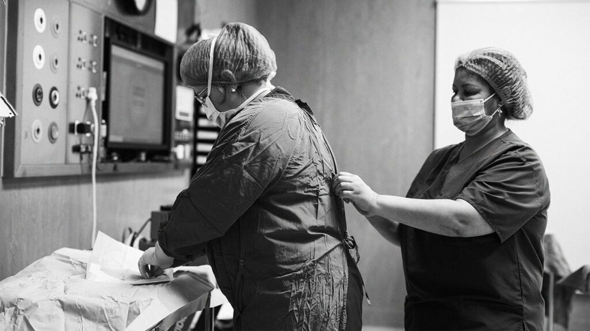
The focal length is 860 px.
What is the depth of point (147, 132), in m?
3.43
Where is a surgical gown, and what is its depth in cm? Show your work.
Location: (270, 222)
Endpoints: (240, 110), (298, 328)
Apparent size = √((298 − 240)² + (328 − 110)²) = 226 px
True size ≈ 55.8 cm
Distance = focal length × true size / apparent size = 860 × 55.8 / 226 = 212.3 cm
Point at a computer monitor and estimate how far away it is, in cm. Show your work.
Location: (136, 101)
Endpoints: (132, 50), (140, 149)
Apparent size = √((140 − 132)² + (149 − 50)²) = 99 px
True size ≈ 38.3 cm
Distance = focal length × true size / apparent size = 860 × 38.3 / 99 = 332.7 cm
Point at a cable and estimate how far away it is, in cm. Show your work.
Location: (94, 155)
Endpoints: (93, 87), (93, 246)
Apparent size = 246 − 87 = 159 px
True size ≈ 54.0 cm
Distance = focal length × true size / apparent size = 860 × 54.0 / 159 = 292.1 cm
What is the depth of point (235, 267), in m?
2.14
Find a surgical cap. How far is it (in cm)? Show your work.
Location: (230, 57)
Endpoints: (180, 68), (270, 49)
Apparent size = √((270 − 180)² + (68 − 49)²) = 92 px
True size ≈ 23.9 cm
Distance = focal length × true size / apparent size = 860 × 23.9 / 92 = 223.4 cm
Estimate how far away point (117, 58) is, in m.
3.11
